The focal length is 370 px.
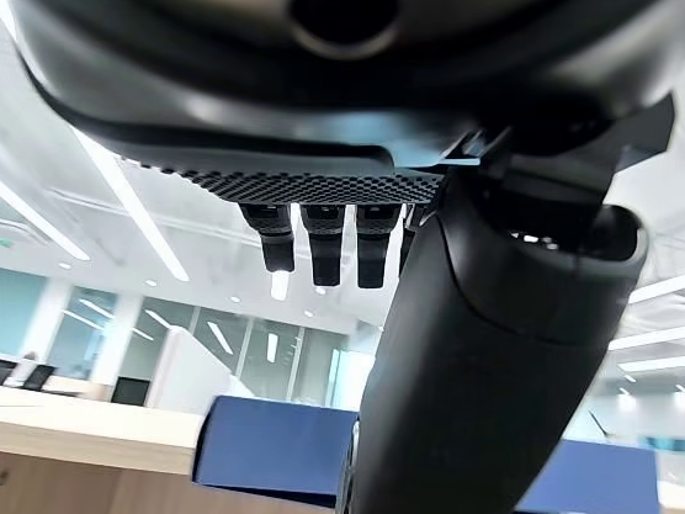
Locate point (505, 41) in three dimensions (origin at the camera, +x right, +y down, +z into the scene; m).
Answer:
(0.021, -0.027, 0.048)

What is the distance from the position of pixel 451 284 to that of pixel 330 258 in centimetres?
11.6

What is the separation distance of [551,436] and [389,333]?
0.113ft

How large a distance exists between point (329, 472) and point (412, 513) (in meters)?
0.12

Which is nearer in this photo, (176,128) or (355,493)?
(176,128)

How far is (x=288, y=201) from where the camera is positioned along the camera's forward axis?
0.335 ft

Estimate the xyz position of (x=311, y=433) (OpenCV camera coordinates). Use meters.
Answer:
(-0.016, 0.088, 0.183)

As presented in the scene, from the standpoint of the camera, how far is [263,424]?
182 mm

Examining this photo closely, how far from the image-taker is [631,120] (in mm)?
57

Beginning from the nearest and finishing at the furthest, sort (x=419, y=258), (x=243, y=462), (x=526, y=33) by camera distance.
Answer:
(x=526, y=33) → (x=419, y=258) → (x=243, y=462)

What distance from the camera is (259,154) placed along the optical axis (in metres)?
0.06

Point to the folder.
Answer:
(272, 449)

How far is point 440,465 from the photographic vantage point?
7.0 cm

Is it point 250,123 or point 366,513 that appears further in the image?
point 366,513

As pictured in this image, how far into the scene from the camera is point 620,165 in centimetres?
6.2

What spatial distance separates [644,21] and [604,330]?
43 millimetres

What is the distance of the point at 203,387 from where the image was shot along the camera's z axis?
3.323ft

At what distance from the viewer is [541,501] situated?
0.20 metres
